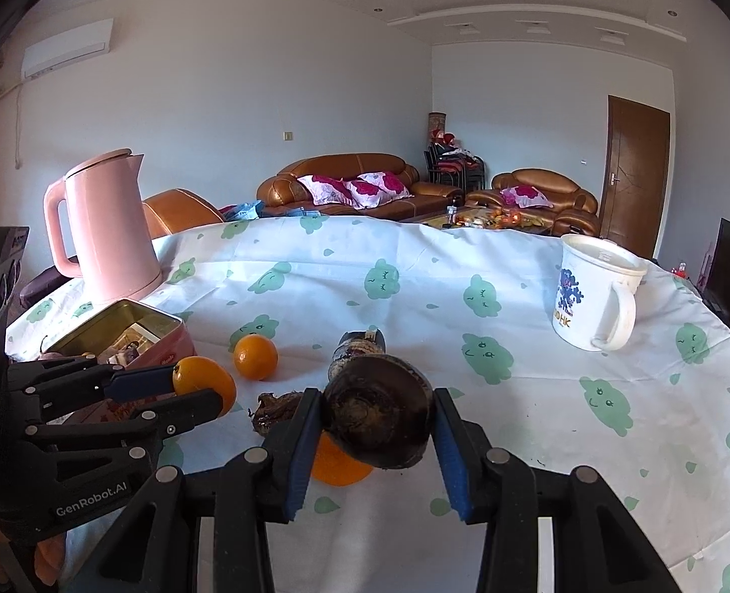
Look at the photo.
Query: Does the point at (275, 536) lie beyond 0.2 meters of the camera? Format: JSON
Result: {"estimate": false}
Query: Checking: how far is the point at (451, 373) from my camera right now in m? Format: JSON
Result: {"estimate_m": 0.23}
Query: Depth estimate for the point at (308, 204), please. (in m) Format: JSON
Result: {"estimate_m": 2.31}
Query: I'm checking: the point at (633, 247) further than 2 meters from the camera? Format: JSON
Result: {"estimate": true}
